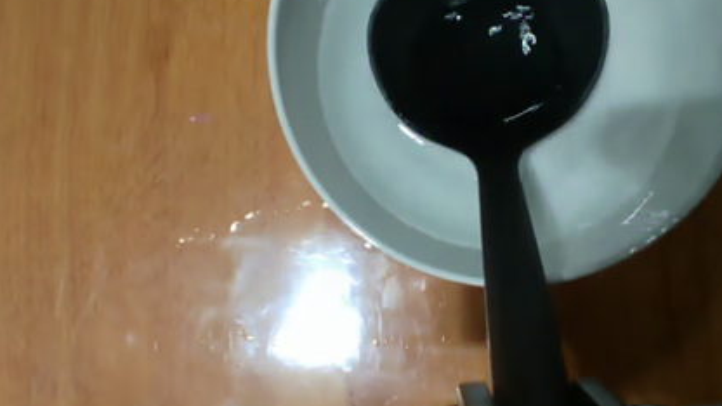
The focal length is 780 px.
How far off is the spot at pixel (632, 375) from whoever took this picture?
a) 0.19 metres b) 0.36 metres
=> b)
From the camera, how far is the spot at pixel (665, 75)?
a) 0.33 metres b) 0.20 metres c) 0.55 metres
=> a)
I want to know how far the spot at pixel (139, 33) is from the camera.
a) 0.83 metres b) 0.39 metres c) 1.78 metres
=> b)
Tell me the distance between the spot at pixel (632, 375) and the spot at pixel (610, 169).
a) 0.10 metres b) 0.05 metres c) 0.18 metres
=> a)
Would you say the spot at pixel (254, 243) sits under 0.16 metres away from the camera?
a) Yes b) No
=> b)
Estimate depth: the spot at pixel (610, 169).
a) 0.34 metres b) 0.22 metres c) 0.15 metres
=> a)
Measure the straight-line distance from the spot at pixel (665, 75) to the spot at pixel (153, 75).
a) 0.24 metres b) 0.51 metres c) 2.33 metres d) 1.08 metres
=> a)
